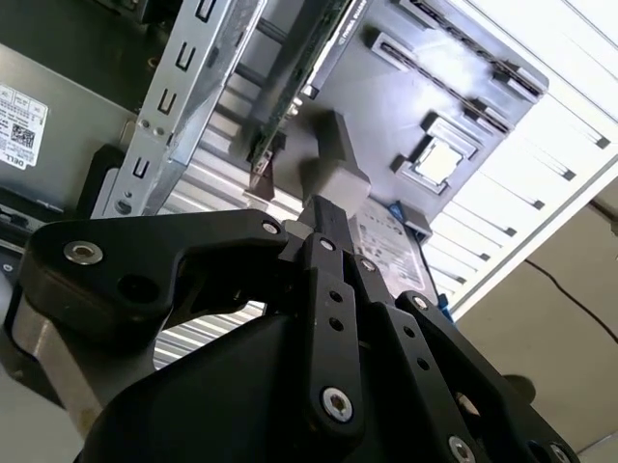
Work out how far the spot at pixel (576, 68) is from the camera's viewpoint. (in inches)
Answer: Estimated at 12.9 inches.
Determine the additional camera distance of the spot at pixel (553, 43) over the spot at pixel (454, 420). (in inches)
Answer: Approximately 9.7 inches.
From where this photo was taken, how far away is the spot at pixel (295, 209), in inches?
Answer: The depth is 15.7 inches.
Give me the depth of the spot at pixel (197, 205). (in inches)
Answer: Somewhere near 15.7 inches.
What's the distance between the spot at pixel (400, 70) and the spot at pixel (576, 68), in inches?
Answer: It comes to 6.1 inches.
depth of the spot at pixel (461, 307)
(in inches)
Answer: About 18.9 inches from the camera.
Where along the depth axis is the spot at pixel (400, 70), counting from the camera, in inches?
Answer: 12.6 inches, roughly.
How far is it from the spot at pixel (461, 307) over to the spot at pixel (553, 43), in inches?
Answer: Estimated: 11.9 inches.
